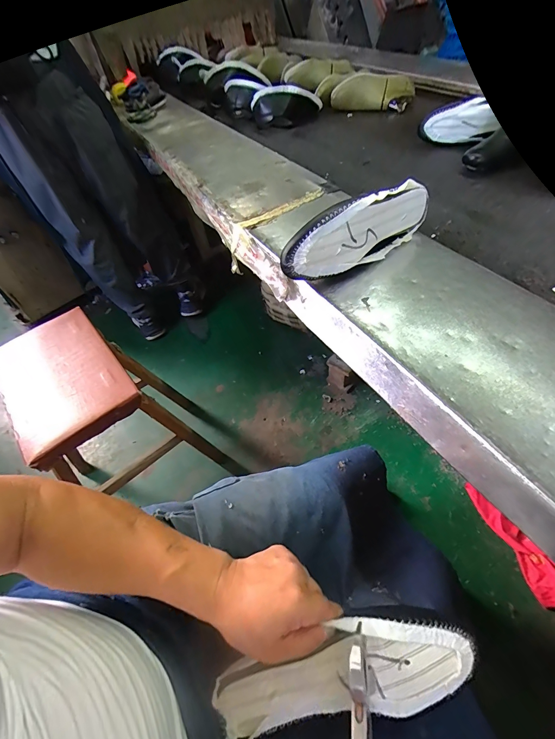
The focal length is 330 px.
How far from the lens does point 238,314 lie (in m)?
1.484

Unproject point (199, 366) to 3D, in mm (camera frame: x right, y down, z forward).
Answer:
(-326, -12, 1367)

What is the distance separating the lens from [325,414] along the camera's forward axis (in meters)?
1.146

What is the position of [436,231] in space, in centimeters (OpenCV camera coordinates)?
(29.9, -25.8, 61.7)

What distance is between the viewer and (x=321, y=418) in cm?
113.9

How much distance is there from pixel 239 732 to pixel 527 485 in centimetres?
35.3

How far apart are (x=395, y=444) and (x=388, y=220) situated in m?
0.762

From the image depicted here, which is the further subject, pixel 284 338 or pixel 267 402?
pixel 284 338

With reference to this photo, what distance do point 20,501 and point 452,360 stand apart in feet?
1.528

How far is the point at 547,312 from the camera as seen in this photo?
0.417 meters

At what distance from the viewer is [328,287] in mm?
506

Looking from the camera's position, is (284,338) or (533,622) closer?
(533,622)

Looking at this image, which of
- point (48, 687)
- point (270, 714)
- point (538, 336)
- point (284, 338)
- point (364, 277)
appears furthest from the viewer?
point (284, 338)

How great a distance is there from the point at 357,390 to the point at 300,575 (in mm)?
926

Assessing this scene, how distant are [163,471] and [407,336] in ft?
2.941

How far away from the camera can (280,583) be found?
300 millimetres

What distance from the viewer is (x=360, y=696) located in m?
0.270

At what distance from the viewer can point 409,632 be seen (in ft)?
1.030

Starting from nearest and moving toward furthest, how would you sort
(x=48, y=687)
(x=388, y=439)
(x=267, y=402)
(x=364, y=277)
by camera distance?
(x=48, y=687) → (x=364, y=277) → (x=388, y=439) → (x=267, y=402)

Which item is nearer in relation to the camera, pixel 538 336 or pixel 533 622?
pixel 538 336

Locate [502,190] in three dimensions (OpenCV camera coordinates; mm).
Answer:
(473, -377, 694)

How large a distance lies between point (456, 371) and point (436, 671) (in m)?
0.297

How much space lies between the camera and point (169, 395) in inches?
45.06
